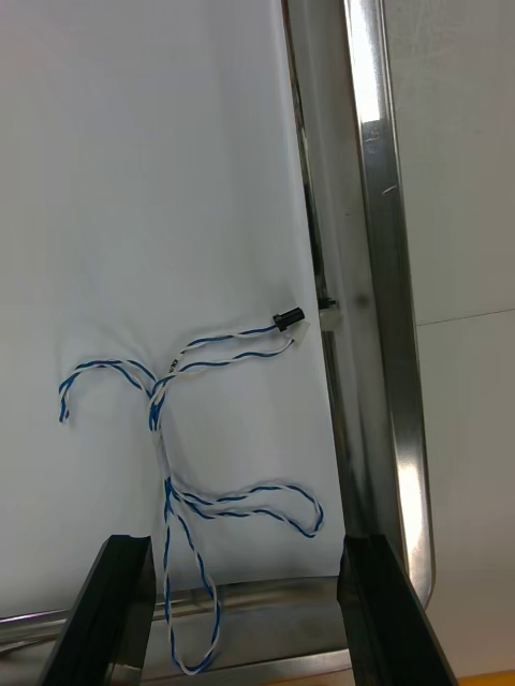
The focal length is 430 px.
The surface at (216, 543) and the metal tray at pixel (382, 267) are 132 millimetres apart.
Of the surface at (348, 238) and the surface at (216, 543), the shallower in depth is the surface at (348, 238).
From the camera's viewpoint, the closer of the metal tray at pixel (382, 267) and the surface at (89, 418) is the metal tray at pixel (382, 267).
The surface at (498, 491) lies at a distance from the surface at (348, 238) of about 132 millimetres.
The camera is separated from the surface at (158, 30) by 138 millimetres.
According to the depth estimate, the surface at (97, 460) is 169 millimetres from the camera.
